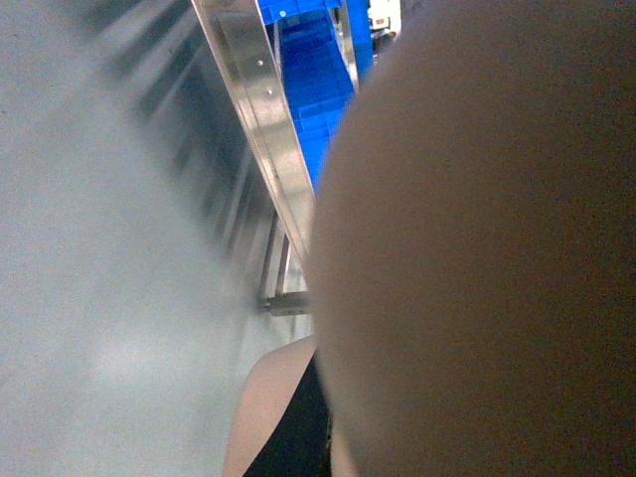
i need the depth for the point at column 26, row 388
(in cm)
about 62 centimeters
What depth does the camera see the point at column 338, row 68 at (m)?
about 1.05 meters
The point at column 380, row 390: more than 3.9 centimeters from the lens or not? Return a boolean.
true
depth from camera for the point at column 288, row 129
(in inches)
about 33 inches
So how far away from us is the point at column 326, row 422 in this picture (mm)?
about 78 millimeters
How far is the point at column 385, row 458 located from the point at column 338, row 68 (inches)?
about 44 inches
